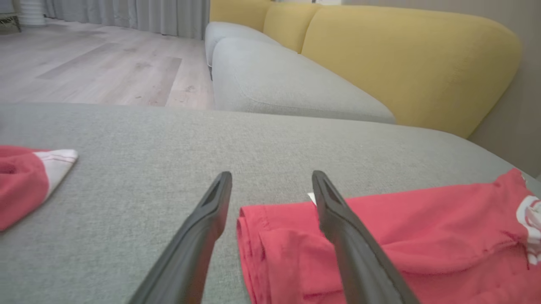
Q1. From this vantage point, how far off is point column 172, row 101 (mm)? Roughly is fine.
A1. Around 1162 millimeters.

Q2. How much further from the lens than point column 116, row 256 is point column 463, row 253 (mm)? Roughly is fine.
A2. 38 millimeters, approximately.

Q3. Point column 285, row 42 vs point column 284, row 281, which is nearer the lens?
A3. It's point column 284, row 281.

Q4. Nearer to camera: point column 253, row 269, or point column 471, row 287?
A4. Point column 253, row 269 is closer.

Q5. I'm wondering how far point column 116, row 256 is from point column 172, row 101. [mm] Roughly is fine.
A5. Looks like 1203 millimeters.

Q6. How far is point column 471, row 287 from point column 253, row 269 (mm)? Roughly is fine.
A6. Just about 170 millimeters.

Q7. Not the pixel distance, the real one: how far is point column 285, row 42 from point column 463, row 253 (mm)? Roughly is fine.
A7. roughly 1904 millimeters

